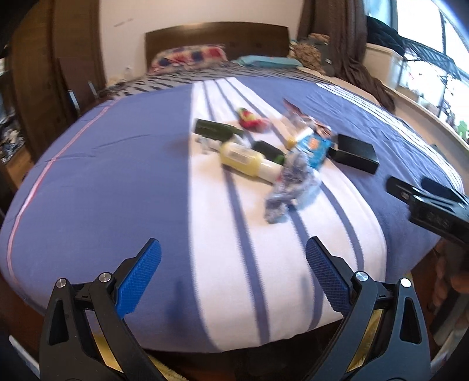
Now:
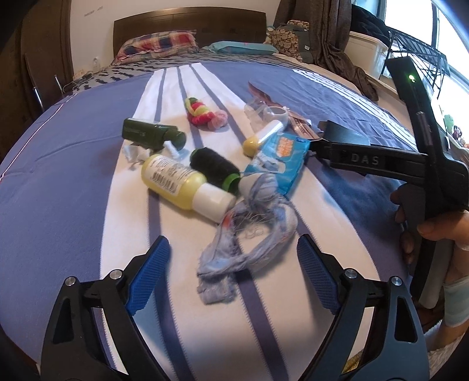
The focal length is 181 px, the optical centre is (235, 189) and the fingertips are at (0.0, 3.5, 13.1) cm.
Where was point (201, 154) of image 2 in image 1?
[259, 143]
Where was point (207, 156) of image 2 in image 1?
[263, 145]
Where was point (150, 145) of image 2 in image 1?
[220, 137]
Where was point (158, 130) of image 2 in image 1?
[226, 127]
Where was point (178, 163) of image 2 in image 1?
[246, 147]
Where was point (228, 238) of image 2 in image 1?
[281, 186]
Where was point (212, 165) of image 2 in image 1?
[268, 150]
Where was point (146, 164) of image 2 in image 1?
[224, 147]
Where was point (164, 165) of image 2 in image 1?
[237, 147]
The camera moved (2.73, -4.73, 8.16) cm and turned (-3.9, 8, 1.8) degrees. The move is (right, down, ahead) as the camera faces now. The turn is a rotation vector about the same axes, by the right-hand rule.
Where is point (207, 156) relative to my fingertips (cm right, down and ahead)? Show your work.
In image 1: (263, 145)
Lens distortion: too large to triangulate
Estimated depth ≈ 15.4 cm
Right of the camera = (x - centre x) * depth / focal length = (207 - 235) * 15.4 / 181 = -2.4 cm
Down from the camera = (y - centre y) * depth / focal length = (156 - 189) * 15.4 / 181 = -2.8 cm
From the fingertips = (right, down, depth) - fingertips = (-2.4, -2.8, 15.4) - (0.0, 3.5, 13.1) = (-2.4, -6.3, 2.3) cm
Between the fingers? no
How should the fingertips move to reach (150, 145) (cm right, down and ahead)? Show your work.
In image 1: (220, 137)
Lens distortion: too large to triangulate
Estimated depth ≈ 17.2 cm
Right of the camera ≈ -8.9 cm
Down from the camera ≈ -4.6 cm
From the fingertips = (right, down, depth) - fingertips = (-8.9, -4.6, 17.2) - (0.0, 3.5, 13.1) = (-8.9, -8.1, 4.1) cm
Between the fingers? no
